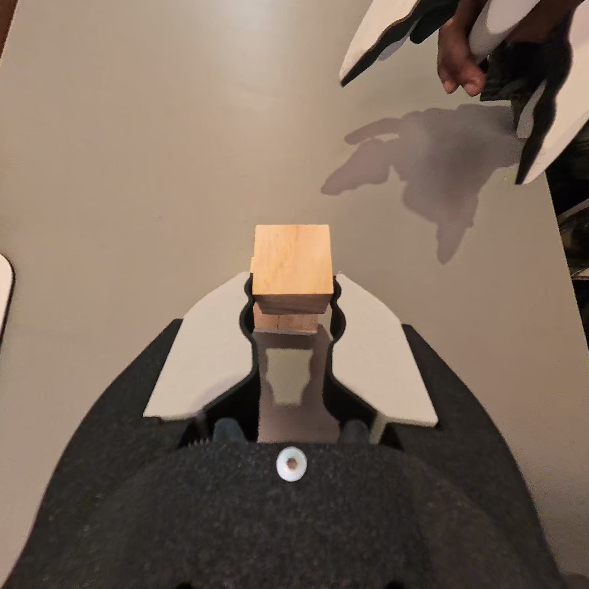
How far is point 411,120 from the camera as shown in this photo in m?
0.276

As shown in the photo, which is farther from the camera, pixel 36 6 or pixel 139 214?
pixel 36 6

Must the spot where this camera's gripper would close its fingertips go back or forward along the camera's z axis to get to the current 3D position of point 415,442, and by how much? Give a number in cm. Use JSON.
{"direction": "back", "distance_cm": 8.6}

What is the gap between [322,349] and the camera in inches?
8.57

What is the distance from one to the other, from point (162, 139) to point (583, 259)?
0.543 m

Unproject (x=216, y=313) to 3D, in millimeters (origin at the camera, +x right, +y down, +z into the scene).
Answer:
(-30, 7, 94)

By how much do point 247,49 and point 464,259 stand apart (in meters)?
0.330

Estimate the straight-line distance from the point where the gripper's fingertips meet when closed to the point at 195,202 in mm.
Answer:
153

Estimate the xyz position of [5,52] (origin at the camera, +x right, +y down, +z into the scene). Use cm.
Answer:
(-29.6, -24.7, 25.2)

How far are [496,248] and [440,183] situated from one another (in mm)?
87

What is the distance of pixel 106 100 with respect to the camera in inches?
9.87

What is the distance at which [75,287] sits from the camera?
8.32 inches

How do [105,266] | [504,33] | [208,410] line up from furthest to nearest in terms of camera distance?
[105,266] > [504,33] > [208,410]

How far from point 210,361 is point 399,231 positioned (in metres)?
0.231

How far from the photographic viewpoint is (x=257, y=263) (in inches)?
4.79

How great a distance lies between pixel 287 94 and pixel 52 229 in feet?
0.879

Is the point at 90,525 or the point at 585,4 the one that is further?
the point at 585,4

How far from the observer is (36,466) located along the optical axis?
0.183 m

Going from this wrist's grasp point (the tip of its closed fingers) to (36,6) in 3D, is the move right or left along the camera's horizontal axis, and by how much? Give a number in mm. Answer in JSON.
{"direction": "left", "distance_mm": 278}

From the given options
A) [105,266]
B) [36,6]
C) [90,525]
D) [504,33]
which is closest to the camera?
[90,525]

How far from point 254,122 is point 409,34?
150mm

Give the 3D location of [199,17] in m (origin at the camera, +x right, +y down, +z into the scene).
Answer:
(-0.109, -0.316, 0.282)

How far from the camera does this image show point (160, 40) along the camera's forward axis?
271mm

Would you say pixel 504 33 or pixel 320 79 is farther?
pixel 320 79

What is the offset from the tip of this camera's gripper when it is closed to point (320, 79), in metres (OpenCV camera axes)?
(0.030, -0.232, 0.134)

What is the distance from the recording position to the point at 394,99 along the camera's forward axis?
281mm

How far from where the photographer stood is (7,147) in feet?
0.761
